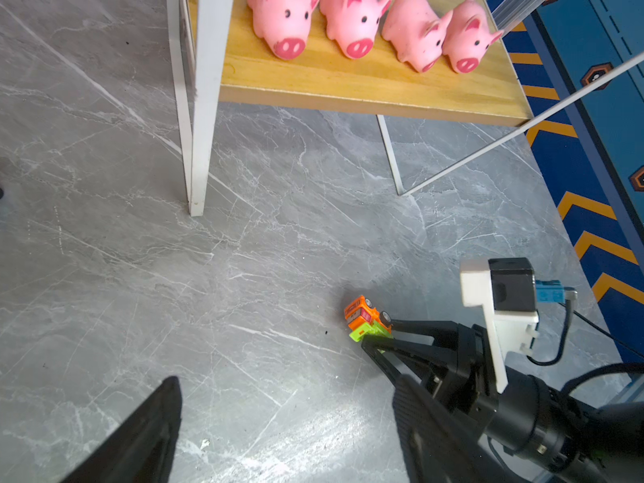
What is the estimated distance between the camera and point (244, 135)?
1.008 feet

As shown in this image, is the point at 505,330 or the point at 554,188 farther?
the point at 554,188

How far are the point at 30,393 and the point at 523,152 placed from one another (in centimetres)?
79.8

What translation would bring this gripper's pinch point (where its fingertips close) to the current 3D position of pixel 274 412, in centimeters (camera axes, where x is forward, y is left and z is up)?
(16.0, 3.4, -10.1)

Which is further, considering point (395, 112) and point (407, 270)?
point (407, 270)

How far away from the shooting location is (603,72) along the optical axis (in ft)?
1.862

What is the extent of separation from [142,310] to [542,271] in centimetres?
61.1

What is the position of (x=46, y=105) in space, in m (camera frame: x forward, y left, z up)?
(0.218, 0.255, 0.117)

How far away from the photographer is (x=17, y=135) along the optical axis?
0.204 metres

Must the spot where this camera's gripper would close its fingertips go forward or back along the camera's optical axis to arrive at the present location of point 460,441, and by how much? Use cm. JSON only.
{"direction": "back", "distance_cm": 2.4}

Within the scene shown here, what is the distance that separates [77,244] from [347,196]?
28.8 centimetres

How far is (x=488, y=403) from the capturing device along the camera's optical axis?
21.6 centimetres

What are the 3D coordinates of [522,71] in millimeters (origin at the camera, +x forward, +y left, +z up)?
(668, -449, 363)

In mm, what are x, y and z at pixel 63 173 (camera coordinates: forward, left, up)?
(214, 231, 57)

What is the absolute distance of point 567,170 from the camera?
24.89 inches

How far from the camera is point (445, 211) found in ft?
1.443

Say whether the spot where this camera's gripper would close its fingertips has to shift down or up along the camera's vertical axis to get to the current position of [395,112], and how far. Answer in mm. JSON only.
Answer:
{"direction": "up", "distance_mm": 133}

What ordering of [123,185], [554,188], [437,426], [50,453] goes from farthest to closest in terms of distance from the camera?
[554,188] > [123,185] > [50,453] > [437,426]

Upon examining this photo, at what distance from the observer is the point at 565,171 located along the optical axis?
2.085ft

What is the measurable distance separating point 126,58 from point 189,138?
10.5 cm

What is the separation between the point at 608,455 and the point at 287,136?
36.2 centimetres

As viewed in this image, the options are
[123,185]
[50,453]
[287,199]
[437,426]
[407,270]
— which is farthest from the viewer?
[407,270]

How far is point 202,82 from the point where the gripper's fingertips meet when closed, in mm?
128

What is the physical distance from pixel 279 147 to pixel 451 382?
281mm

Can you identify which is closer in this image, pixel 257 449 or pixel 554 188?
pixel 257 449

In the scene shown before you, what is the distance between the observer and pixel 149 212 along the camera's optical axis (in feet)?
0.789

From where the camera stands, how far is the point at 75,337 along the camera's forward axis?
0.195 metres
